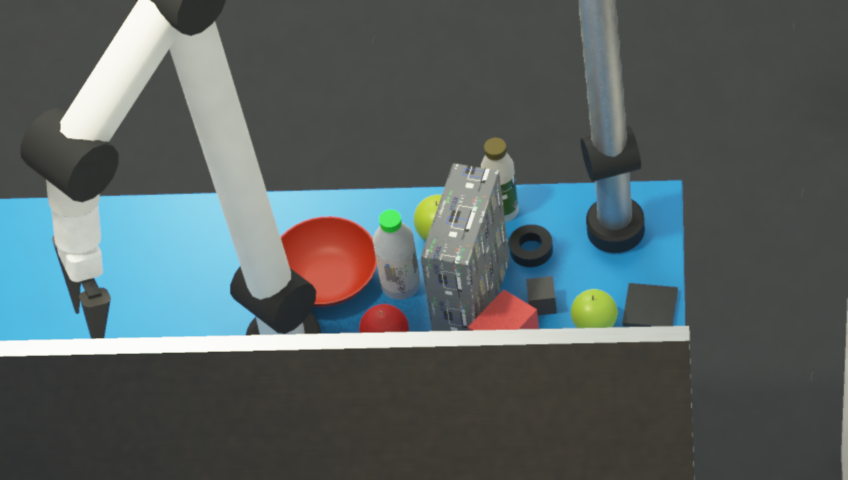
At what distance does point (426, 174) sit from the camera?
16.659 ft

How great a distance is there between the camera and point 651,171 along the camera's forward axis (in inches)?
198.22

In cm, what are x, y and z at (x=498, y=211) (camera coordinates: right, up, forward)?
(10.1, 3.9, 389.5)

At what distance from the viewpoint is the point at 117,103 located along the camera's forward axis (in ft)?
10.993

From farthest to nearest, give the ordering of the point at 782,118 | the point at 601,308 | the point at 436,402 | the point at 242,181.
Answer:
the point at 782,118 > the point at 601,308 > the point at 242,181 > the point at 436,402

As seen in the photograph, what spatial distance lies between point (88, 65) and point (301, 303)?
158.7cm

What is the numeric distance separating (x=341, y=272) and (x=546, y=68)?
1.271m

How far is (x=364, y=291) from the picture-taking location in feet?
13.151

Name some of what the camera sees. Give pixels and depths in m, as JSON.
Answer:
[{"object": "box", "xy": [465, 248], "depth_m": 3.783}, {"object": "bottle", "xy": [396, 256], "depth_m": 3.916}]

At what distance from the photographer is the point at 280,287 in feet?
12.489

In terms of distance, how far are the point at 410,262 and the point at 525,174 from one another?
1.142 meters

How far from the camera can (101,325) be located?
11.469 feet

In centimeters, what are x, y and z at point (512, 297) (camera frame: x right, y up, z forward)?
(11.9, -7.7, 387.3)

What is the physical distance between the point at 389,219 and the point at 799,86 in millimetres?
1442

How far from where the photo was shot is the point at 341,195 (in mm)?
4115

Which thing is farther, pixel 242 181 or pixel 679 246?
pixel 679 246

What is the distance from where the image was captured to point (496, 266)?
3.941 metres

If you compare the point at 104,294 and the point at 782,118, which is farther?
the point at 782,118
